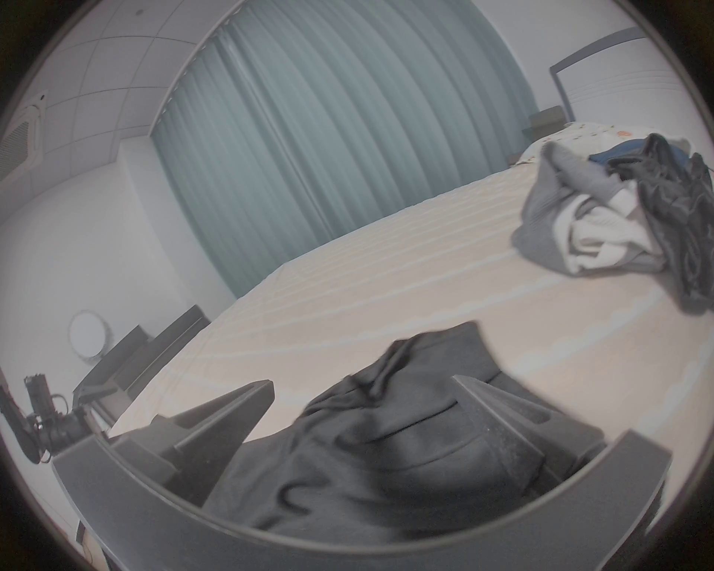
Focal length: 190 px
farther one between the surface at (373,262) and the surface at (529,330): The surface at (373,262)
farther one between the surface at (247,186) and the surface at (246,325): The surface at (247,186)
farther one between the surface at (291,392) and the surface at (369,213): The surface at (369,213)
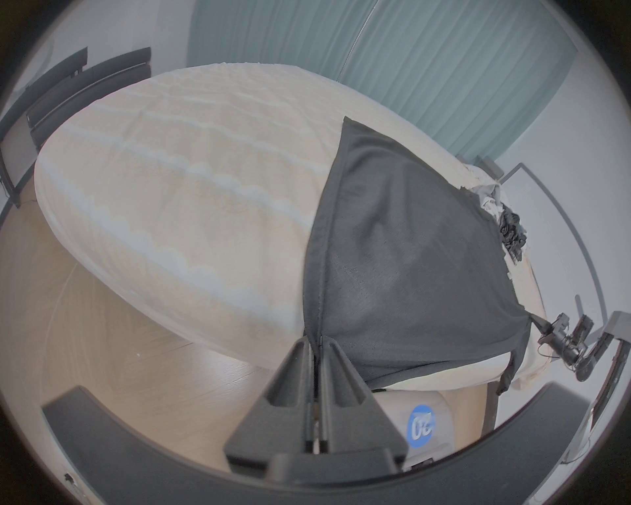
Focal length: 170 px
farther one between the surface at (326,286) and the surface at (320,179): The surface at (320,179)
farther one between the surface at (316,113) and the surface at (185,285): The surface at (316,113)
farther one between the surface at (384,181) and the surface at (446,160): The surface at (446,160)
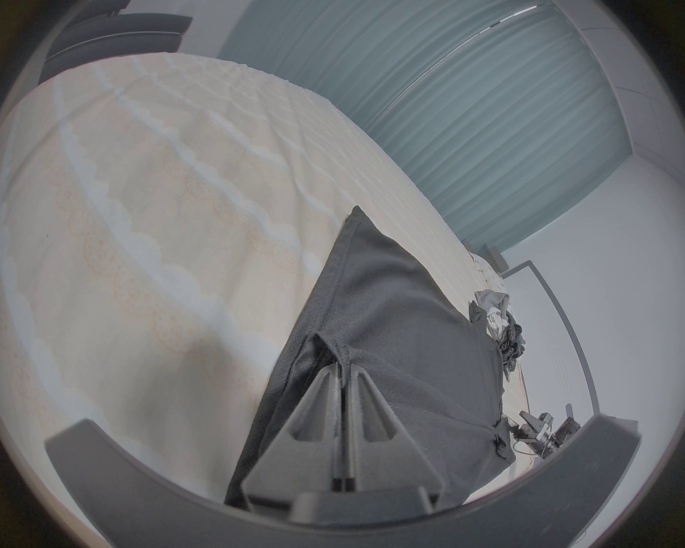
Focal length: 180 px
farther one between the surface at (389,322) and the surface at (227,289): The surface at (389,322)
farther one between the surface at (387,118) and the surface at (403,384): The surface at (387,118)
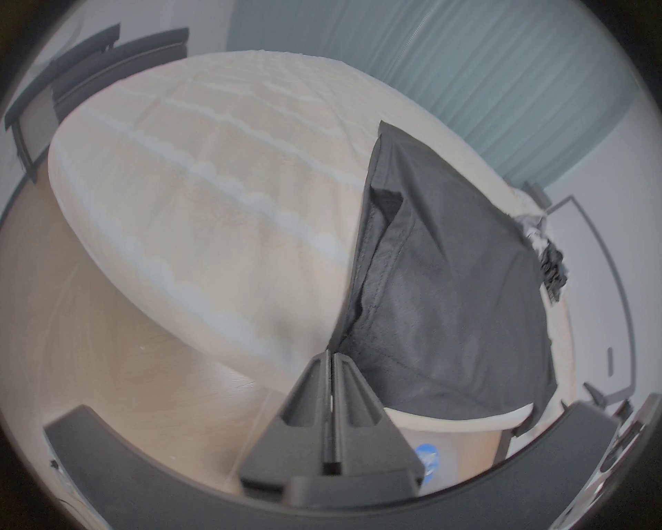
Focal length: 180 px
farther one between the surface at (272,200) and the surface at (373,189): The surface at (373,189)
